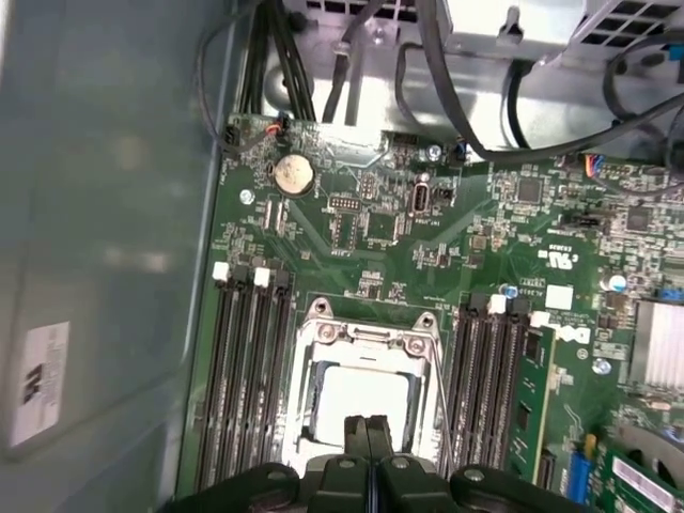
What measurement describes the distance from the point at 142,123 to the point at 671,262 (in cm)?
25.7

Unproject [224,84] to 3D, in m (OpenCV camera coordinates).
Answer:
(-0.061, -0.093, 0.220)

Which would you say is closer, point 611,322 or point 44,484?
point 44,484

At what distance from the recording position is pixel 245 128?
0.739 ft

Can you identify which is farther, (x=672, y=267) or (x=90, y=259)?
(x=672, y=267)

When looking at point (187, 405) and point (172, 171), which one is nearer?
point (172, 171)

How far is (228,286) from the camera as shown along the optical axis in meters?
0.22

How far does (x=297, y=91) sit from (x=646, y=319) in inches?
8.65

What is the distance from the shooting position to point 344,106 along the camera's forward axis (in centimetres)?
23.9

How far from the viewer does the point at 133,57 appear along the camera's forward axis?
132 mm

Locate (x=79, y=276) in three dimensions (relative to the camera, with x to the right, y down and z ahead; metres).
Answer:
(-0.076, 0.004, 0.123)

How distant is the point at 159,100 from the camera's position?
156 mm

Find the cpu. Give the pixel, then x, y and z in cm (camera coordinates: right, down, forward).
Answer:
(357,398), at (0.8, 6.8, 21.3)

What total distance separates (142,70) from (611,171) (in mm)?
225

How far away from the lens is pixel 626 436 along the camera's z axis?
0.19 metres

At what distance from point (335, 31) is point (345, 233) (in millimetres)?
119

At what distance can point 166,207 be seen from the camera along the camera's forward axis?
0.17 metres

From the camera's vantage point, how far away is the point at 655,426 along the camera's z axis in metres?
0.22
